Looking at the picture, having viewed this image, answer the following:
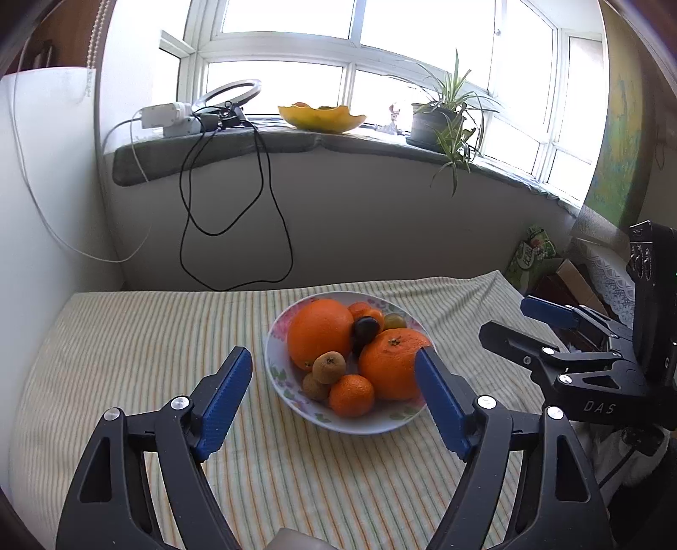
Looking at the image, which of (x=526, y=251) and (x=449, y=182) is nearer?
(x=449, y=182)

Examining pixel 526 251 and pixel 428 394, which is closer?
pixel 428 394

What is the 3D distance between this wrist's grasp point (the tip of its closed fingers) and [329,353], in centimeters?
8.2

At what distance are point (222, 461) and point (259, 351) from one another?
0.130 metres

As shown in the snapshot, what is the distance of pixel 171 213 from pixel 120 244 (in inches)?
6.42

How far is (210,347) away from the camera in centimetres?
26.3

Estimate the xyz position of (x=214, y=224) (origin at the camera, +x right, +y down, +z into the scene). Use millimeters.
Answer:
(-242, -115, 479)

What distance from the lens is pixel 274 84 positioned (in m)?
0.932

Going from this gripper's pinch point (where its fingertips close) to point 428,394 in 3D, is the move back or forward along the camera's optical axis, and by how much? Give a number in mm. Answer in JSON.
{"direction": "back", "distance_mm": 37}

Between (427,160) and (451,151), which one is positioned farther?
(427,160)

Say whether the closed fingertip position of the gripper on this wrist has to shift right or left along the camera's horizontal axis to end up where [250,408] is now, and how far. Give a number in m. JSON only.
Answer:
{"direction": "left", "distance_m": 0.079}

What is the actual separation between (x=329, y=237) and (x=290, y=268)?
0.375 ft

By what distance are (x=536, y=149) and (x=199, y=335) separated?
7.529ft

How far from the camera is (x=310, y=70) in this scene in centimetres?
91.9

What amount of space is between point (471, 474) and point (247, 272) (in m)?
0.576

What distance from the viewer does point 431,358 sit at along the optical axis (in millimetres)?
100

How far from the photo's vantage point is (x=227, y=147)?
401 mm

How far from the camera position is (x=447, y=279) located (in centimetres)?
42.6

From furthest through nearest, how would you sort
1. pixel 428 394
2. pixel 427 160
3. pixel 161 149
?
pixel 427 160 → pixel 161 149 → pixel 428 394

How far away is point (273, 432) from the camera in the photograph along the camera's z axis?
0.201 m

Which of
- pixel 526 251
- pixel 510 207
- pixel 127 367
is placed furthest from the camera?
pixel 526 251

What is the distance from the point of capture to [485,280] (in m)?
0.434

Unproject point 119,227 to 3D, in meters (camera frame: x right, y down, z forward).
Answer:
(-0.464, -0.116, 0.415)

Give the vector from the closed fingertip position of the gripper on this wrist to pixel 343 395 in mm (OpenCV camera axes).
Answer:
(8, 56, 62)

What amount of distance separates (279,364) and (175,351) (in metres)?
0.129

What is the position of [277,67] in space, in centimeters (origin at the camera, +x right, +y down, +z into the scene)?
(-25.9, -97.8, 87.8)

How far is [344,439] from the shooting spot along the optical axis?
20.3 cm
